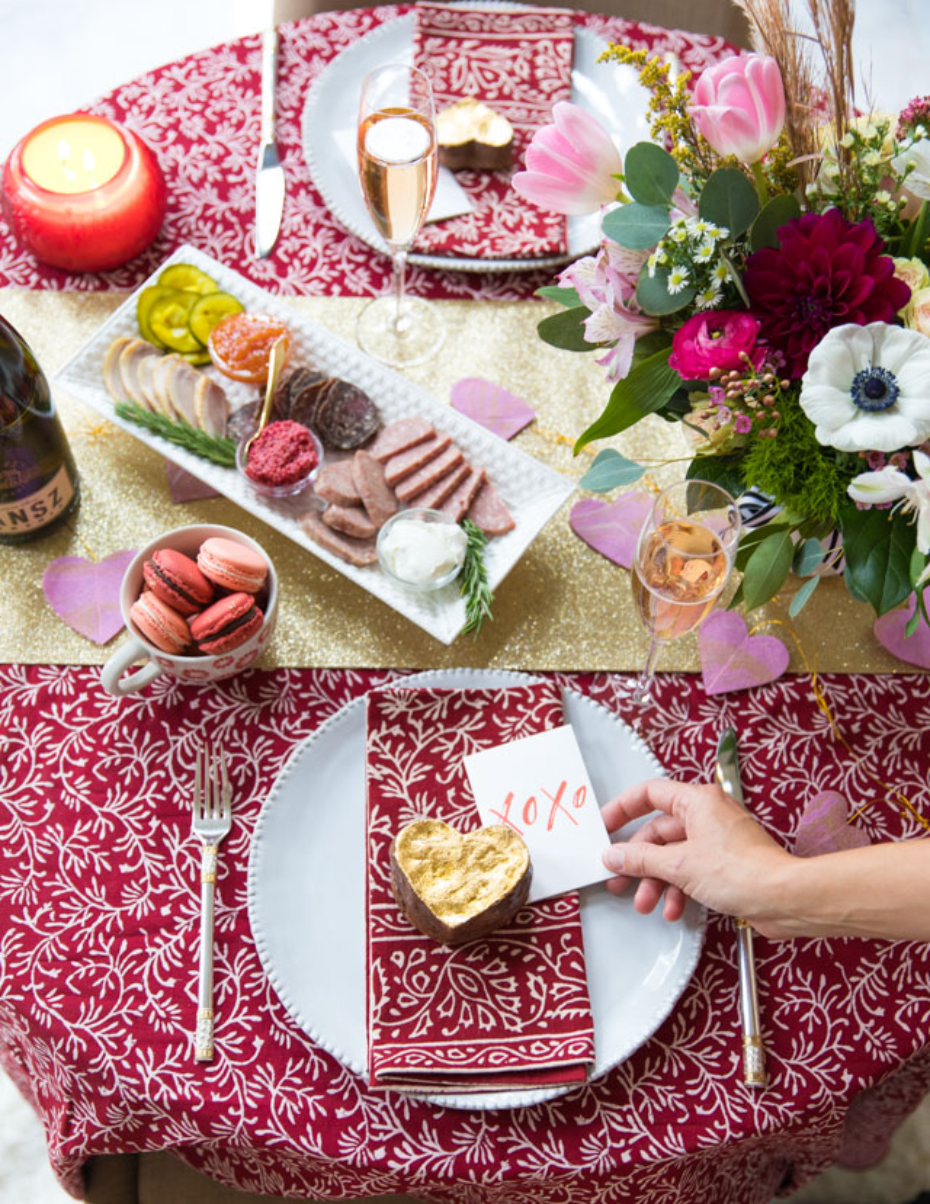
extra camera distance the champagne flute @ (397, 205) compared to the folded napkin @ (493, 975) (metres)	0.158
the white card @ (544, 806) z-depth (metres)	1.036
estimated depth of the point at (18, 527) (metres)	1.117
